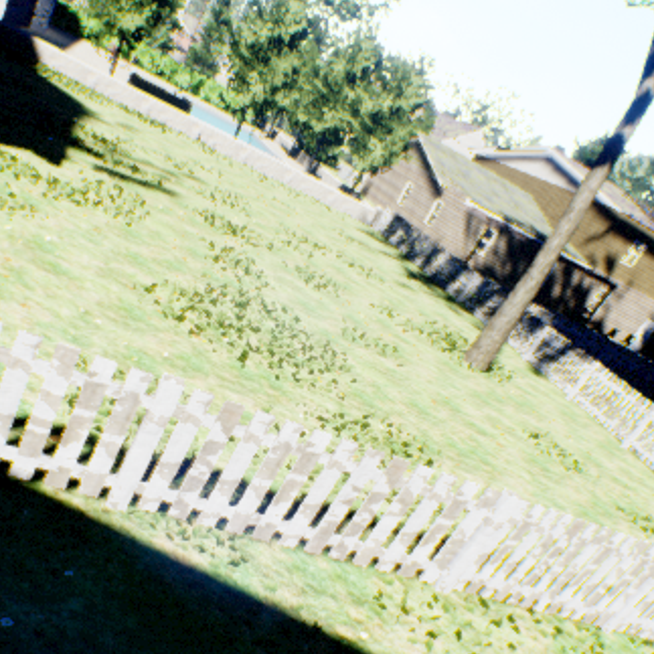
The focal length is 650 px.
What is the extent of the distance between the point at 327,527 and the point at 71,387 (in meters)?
3.02

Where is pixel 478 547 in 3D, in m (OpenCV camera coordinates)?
(1.51, 2.25, 6.48)

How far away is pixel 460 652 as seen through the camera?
5.83m

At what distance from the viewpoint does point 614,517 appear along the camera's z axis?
465 inches

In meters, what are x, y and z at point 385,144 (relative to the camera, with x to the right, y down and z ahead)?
(2.87, -9.29, 35.87)

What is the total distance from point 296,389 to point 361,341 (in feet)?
14.8

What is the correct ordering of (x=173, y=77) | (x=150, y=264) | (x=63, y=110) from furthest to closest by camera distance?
(x=173, y=77) → (x=63, y=110) → (x=150, y=264)

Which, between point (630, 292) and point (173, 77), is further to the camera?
point (173, 77)

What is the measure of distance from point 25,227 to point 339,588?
24.9 ft

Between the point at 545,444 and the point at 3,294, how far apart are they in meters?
10.9

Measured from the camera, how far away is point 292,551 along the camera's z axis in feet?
19.4

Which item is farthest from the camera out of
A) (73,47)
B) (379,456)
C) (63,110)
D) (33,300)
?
(73,47)

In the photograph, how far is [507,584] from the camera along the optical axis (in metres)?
6.83

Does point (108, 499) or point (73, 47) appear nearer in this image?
point (108, 499)

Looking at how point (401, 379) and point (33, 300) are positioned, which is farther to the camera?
point (401, 379)

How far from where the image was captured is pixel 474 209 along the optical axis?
1546 inches

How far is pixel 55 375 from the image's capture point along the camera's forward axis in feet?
15.0

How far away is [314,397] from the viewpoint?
9724mm

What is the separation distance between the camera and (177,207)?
16689 millimetres

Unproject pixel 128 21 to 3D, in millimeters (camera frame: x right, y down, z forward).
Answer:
(-8958, -13381, 29901)

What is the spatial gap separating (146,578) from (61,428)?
1.88m

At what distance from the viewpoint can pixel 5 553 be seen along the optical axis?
416 centimetres

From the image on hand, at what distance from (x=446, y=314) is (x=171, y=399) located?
18202 millimetres
